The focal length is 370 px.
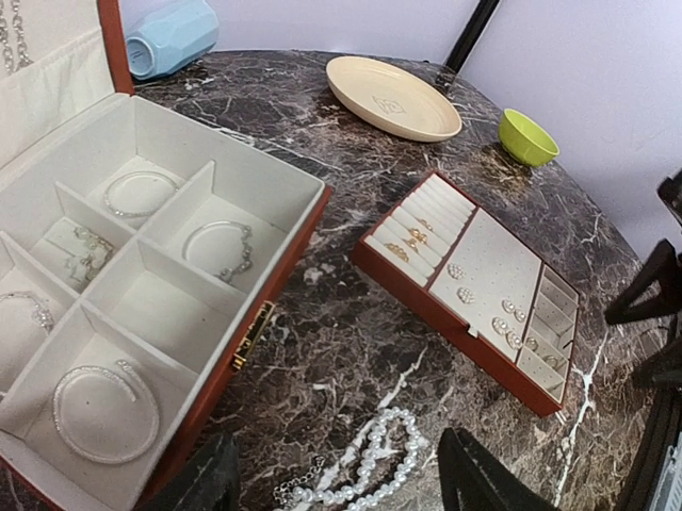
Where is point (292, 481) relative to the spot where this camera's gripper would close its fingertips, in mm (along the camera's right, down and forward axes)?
(-24, 69, 81)

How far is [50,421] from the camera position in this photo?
14.1 centimetres

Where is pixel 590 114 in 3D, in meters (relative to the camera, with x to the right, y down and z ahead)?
(0.529, -0.292, 0.578)

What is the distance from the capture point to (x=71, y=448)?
0.138 m

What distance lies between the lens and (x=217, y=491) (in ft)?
0.227

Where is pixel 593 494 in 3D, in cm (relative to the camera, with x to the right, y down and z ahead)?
(22.6, 20.5, 21.2)

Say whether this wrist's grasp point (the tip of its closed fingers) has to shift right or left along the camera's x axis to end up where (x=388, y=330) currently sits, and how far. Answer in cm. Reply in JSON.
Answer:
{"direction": "right", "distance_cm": 3.8}

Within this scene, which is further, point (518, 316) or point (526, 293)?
point (526, 293)

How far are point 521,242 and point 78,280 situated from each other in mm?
386

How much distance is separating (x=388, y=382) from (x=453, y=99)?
0.548m

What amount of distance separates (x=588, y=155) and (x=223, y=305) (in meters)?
0.756

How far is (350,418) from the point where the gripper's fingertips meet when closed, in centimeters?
12.3

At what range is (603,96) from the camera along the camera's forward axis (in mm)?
542

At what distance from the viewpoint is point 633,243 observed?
1.866 feet

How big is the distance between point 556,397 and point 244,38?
59.0cm

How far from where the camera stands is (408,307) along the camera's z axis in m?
0.272

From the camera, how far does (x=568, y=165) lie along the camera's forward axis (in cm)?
65.3

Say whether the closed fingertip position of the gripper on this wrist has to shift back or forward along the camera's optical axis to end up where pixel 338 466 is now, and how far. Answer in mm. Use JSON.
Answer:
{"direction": "forward", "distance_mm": 94}

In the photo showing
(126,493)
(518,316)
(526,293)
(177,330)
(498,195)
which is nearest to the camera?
(126,493)

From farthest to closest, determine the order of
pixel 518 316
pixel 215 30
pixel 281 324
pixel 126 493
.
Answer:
pixel 215 30
pixel 518 316
pixel 281 324
pixel 126 493

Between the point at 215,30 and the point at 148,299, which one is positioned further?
the point at 215,30

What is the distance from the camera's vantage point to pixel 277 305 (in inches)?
9.43

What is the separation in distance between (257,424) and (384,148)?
12.65 inches

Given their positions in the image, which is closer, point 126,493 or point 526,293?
point 126,493

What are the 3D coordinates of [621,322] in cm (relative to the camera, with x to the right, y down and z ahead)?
(23.6, 5.3, 22.9)

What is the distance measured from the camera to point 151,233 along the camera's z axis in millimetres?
205

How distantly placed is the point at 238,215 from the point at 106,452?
0.186 metres
